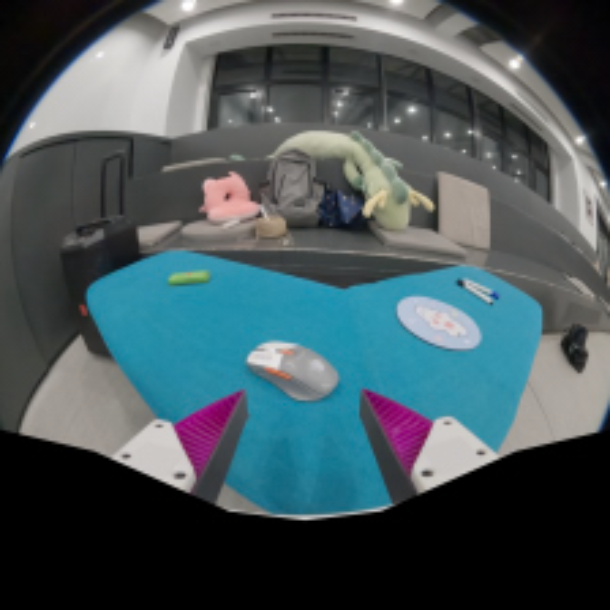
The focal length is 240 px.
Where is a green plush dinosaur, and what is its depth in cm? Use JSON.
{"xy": [390, 200], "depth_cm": 102.2}
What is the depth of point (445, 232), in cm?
128.8
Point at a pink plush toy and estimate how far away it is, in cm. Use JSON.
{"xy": [224, 200], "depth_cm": 121.5}
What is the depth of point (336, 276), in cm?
91.6
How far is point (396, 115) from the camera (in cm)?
200.1
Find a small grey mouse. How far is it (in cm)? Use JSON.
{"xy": [298, 371], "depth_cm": 28.6}
